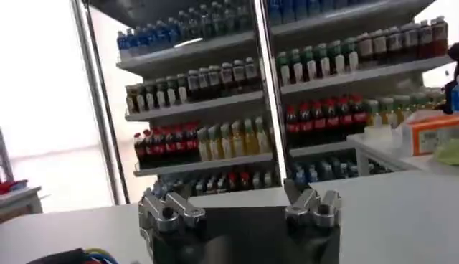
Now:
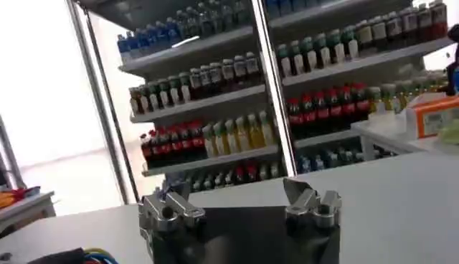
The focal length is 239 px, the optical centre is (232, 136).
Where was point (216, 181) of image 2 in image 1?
[209, 185]
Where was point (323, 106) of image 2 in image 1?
[320, 116]
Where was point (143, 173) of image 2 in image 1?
[135, 173]
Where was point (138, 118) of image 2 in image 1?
[133, 116]
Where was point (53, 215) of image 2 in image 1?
[40, 211]
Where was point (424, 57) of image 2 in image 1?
[424, 74]
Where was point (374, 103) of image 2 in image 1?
[371, 116]
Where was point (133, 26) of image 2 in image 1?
[134, 23]
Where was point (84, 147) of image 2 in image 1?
[77, 142]
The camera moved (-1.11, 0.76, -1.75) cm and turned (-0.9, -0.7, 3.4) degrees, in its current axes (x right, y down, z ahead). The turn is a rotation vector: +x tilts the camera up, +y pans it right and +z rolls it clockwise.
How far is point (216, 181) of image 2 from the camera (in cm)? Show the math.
In image 1: (209, 185)
Lens distortion: small
Corrected for the turn = (209, 185) rotated by (0.9, 0.7, -3.4) degrees = (215, 182)
Disparity in x = 215 - 216 = -1 px, too small to triangulate
Depth by eye: about 145.2 cm
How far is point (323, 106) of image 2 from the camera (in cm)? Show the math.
In image 1: (320, 116)
Lens distortion: small
Corrected for the turn = (320, 116) rotated by (0.9, 0.7, -3.4) degrees = (322, 107)
Disparity in x = 322 - 323 = -1 px, too small to triangulate
Depth by eye: about 132.0 cm
